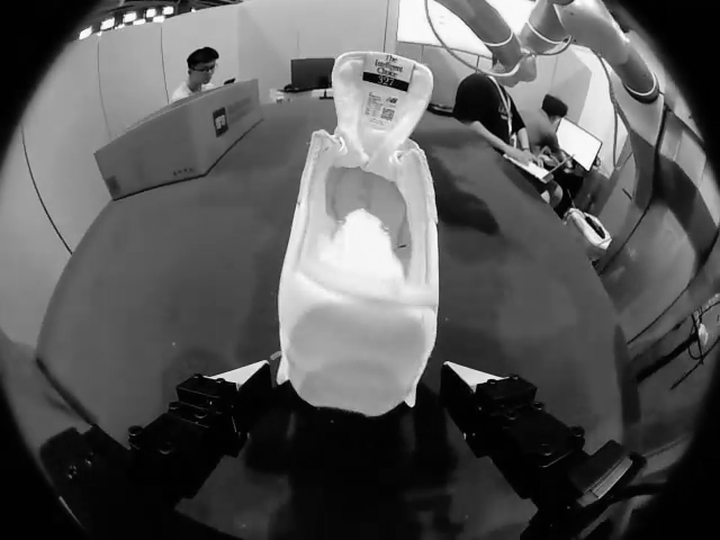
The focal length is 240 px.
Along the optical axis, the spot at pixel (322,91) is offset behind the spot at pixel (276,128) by 0.808 m.
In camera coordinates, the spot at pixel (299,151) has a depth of 0.374 m.
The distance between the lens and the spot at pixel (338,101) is 0.136 m.
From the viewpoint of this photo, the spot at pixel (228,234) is 0.234 m away.
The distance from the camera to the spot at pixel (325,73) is 1.210 m.
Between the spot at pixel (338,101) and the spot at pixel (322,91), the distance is 1.642 m.
